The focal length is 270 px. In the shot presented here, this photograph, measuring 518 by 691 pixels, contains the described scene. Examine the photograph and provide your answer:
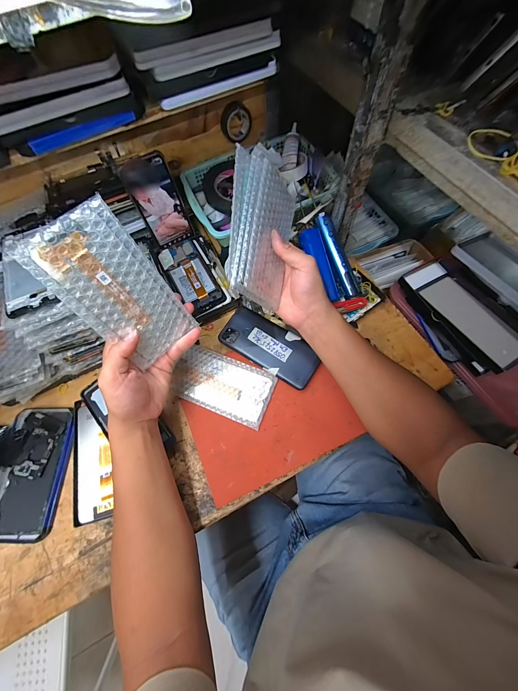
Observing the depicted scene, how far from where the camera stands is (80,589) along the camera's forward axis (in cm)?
33.1

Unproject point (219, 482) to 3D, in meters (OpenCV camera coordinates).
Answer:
(-0.055, 0.190, 0.368)

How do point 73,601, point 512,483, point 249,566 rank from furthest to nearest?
point 249,566 > point 73,601 > point 512,483

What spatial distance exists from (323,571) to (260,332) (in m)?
0.350

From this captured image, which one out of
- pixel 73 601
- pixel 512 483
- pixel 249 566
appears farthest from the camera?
pixel 249 566

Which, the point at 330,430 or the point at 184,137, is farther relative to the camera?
the point at 184,137

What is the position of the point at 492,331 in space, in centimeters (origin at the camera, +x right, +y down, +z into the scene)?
(37.7, -2.3, 42.8)

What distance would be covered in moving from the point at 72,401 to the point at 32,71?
0.424 metres

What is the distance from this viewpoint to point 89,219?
24.8cm

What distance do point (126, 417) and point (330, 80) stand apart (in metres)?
0.532

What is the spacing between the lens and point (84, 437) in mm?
394

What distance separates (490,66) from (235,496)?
0.561m

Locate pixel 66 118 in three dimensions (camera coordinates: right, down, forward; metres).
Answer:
(-0.241, -0.285, 0.334)

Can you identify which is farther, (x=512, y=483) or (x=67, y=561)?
(x=67, y=561)

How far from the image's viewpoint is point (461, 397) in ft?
1.581

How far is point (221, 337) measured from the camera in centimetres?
43.8

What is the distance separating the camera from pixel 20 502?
1.218ft

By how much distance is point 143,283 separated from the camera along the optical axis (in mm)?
295

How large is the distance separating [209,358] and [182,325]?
0.351 feet

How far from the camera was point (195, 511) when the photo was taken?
360 millimetres

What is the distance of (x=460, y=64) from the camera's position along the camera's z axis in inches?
11.55

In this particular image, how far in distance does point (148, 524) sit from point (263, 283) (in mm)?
310

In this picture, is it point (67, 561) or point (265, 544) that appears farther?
point (265, 544)
